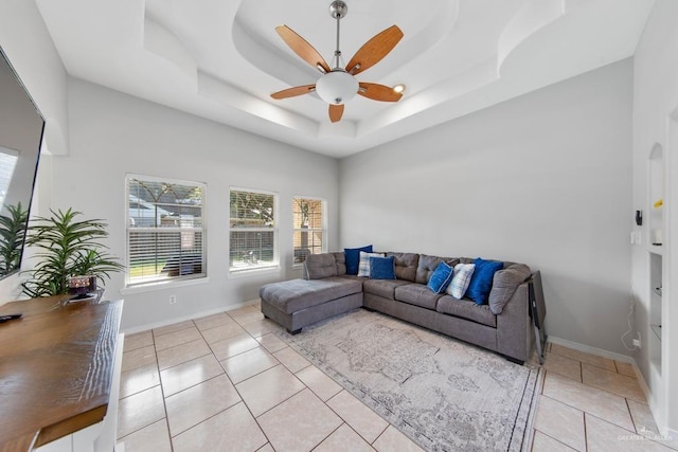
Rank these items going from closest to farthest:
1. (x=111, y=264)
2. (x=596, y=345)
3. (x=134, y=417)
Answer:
(x=134, y=417) → (x=111, y=264) → (x=596, y=345)

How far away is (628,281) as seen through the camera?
2.35 meters

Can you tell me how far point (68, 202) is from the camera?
2.64 meters

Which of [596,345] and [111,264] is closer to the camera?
[111,264]

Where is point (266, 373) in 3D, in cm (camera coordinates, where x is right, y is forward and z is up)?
(-66, 219, -134)

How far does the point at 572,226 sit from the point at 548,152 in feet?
2.83

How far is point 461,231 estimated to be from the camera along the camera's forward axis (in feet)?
11.5

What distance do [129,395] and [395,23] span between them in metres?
3.99

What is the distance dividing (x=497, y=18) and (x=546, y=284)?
2.78 meters

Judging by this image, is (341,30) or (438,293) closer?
(341,30)

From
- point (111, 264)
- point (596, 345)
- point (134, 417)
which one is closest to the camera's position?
point (134, 417)

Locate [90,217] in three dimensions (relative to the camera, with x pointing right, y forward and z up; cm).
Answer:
(-284, 276, 10)

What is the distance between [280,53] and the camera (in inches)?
109

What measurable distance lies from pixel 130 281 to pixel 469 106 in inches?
192

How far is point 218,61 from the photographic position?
2693 mm

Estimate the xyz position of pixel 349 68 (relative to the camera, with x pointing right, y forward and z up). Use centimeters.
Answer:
(9, 208, 136)

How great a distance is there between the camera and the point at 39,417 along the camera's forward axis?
57cm

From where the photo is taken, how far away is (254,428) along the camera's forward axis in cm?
162

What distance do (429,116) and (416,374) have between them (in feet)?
10.5

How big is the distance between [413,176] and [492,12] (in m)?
2.22

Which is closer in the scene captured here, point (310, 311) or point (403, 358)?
point (403, 358)

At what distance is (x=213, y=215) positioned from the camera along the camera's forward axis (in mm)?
3627

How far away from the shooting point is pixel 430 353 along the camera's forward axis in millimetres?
2508
